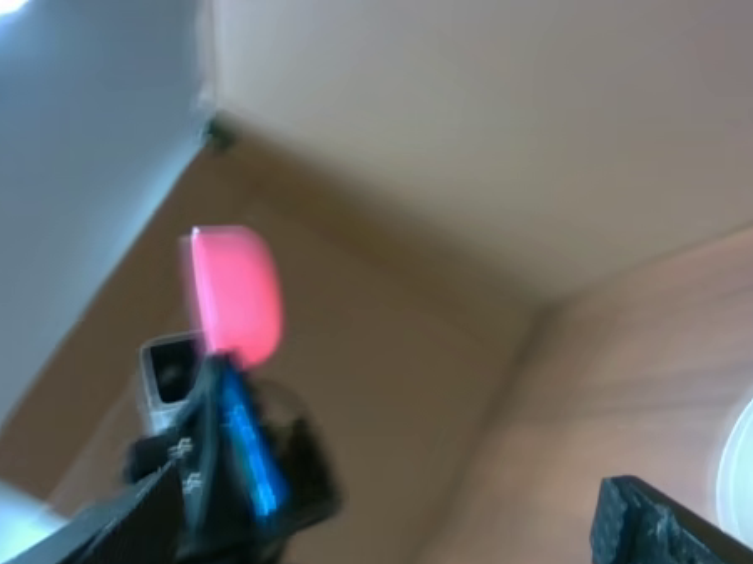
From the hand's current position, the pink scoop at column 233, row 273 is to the left.
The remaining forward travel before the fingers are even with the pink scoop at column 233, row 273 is 15.6 centimetres.
